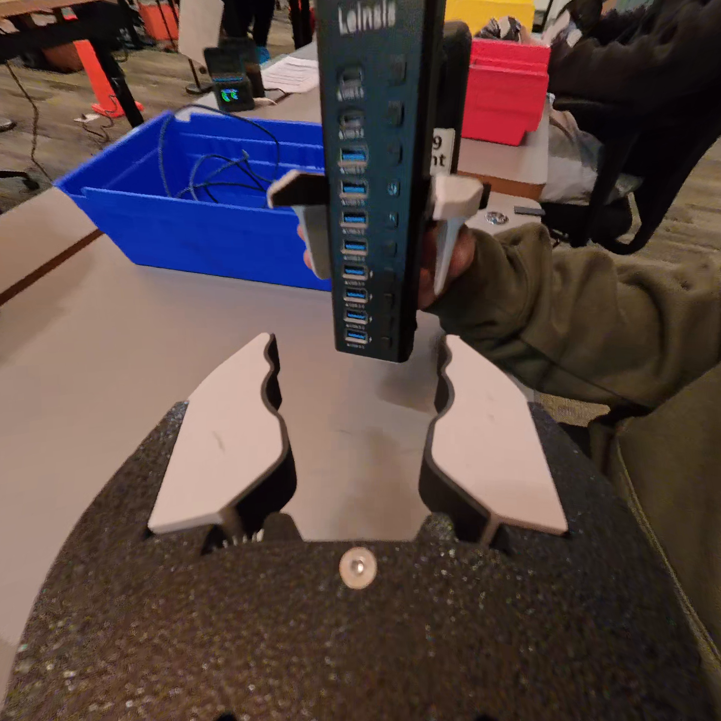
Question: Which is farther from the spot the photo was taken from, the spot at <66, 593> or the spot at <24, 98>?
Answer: spot at <24, 98>

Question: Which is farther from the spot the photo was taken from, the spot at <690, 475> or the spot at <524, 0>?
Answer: spot at <524, 0>

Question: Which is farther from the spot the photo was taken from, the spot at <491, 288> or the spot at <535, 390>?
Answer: spot at <535, 390>

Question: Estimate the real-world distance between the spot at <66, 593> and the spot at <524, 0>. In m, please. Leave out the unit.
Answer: 1.593

